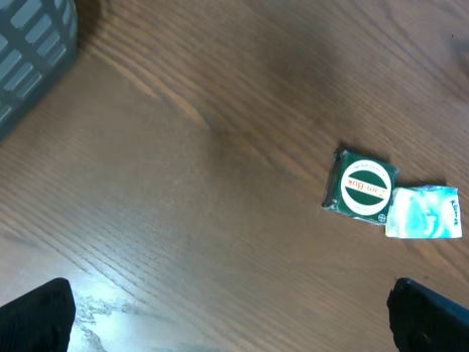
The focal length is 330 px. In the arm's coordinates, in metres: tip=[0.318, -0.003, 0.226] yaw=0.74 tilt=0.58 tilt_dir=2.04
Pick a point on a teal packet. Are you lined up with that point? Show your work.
Teal packet: at (424, 215)
Going straight down, the gripper lands at: (185, 239)
Error right in the picture: about 0.239 m
Error up in the picture: about 0.028 m
Picture right, in the arm's axes = (cos(yaw), sin(yaw)) = (cos(0.74), sin(0.74)) = (0.738, 0.674)
Picture up, in the arm's axes = (-sin(yaw), cos(yaw)) = (-0.674, 0.738)
Move = error right * picture right + error up * picture up = 0.239 * (0.738, 0.674) + 0.028 * (-0.674, 0.738) = (0.158, 0.182) m
Goal = tip + move = (0.318, -0.003) + (0.158, 0.182) = (0.476, 0.179) m
Distance to move = sqrt(0.158^2 + 0.182^2) = 0.241 m
Lined up (within 0.02 m)? 0.241 >= 0.02, so no
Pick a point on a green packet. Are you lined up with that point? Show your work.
Green packet: at (363, 177)
Going straight down, the gripper lands at: (185, 239)
Error right in the picture: about 0.175 m
Error up in the picture: about 0.066 m
Picture right, in the arm's axes = (cos(yaw), sin(yaw)) = (cos(0.74), sin(0.74)) = (0.738, 0.674)
Picture up, in the arm's axes = (-sin(yaw), cos(yaw)) = (-0.674, 0.738)
Move = error right * picture right + error up * picture up = 0.175 * (0.738, 0.674) + 0.066 * (-0.674, 0.738) = (0.085, 0.167) m
Goal = tip + move = (0.318, -0.003) + (0.085, 0.167) = (0.403, 0.164) m
Distance to move = sqrt(0.085^2 + 0.167^2) = 0.187 m
Lined up (within 0.02 m)? 0.187 >= 0.02, so no
